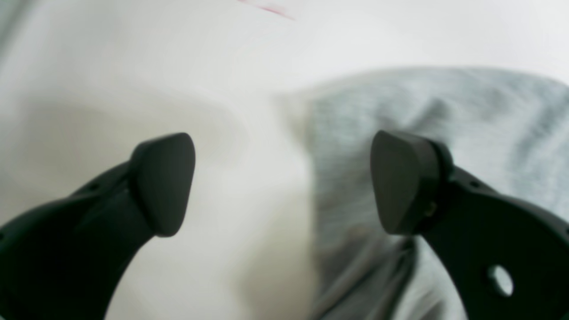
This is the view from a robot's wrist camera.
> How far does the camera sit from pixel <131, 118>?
7.7 inches
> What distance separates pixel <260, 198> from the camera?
7.3 inches
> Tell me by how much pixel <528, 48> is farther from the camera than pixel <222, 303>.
1.5 inches
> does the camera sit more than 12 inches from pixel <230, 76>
No
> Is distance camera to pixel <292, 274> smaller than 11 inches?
Yes
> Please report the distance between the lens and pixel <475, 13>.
8.5 inches
